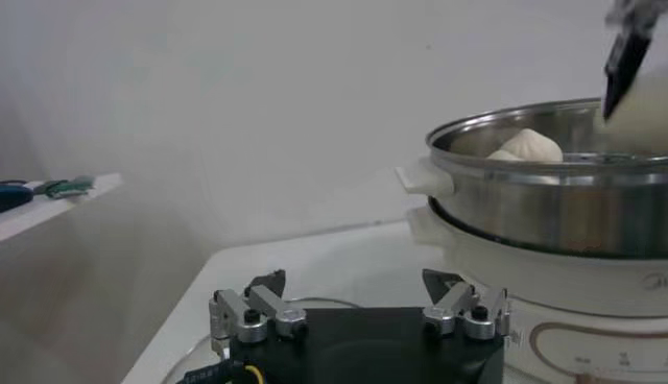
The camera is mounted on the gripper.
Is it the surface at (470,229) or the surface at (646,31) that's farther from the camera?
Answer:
the surface at (470,229)
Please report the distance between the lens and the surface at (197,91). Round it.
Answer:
64 centimeters
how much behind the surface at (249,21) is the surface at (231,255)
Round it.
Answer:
10 centimeters
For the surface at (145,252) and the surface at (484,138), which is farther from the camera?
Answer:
the surface at (145,252)
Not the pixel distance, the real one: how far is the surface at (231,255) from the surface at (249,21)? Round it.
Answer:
44 centimeters
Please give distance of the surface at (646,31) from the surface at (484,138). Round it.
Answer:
22 centimeters
